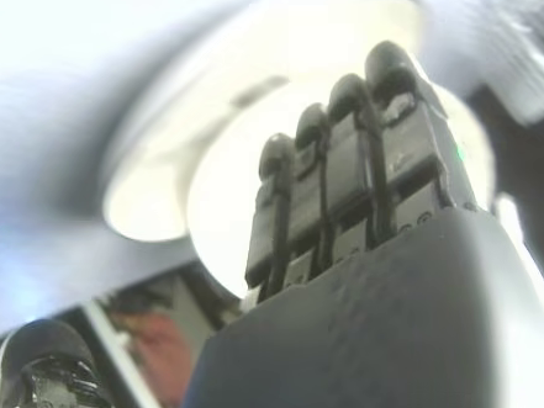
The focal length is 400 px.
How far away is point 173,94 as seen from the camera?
5.36 inches

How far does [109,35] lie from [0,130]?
0.049 m

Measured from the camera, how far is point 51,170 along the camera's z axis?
6.90 inches

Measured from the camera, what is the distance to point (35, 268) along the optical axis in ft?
0.821

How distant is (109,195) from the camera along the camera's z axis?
0.541 ft

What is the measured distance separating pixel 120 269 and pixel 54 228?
0.161 meters

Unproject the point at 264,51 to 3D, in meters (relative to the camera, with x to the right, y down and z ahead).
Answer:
(-0.003, -0.067, 0.180)

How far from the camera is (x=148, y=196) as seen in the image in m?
0.215

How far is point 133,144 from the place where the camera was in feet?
0.480

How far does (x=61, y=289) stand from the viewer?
314mm

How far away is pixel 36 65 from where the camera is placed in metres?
0.126

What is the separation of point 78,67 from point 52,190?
7.5cm

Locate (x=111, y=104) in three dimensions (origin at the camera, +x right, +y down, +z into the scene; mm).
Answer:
(-63, -39, 162)

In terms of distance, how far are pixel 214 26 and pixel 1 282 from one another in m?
0.194

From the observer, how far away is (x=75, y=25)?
12.2cm

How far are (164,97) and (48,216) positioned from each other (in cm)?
11.1

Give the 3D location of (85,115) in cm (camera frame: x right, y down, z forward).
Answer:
(-7.2, -3.4, 15.8)

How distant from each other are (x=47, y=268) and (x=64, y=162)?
121mm
